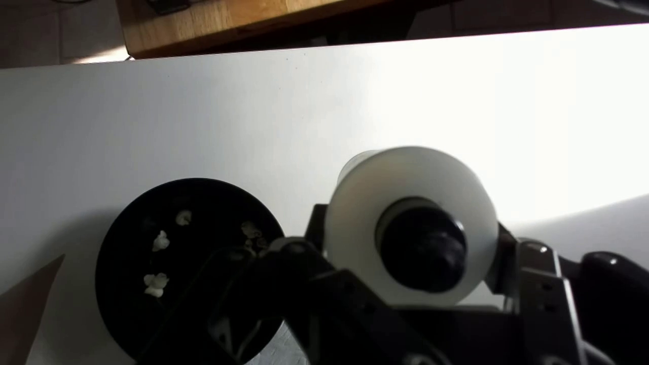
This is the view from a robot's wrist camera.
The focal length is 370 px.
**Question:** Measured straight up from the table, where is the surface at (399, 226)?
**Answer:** ~28.1 cm.

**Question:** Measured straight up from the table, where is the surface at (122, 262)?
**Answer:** ~3.3 cm.

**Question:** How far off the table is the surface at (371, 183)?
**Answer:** ~26.4 cm.

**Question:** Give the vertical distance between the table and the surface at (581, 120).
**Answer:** ~0.0 cm.

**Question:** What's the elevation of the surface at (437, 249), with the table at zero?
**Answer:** ~28.7 cm.

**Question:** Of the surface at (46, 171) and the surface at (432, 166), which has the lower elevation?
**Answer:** The surface at (46, 171).

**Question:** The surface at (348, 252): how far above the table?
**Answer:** ~26.2 cm.

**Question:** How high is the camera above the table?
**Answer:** ~39.9 cm.

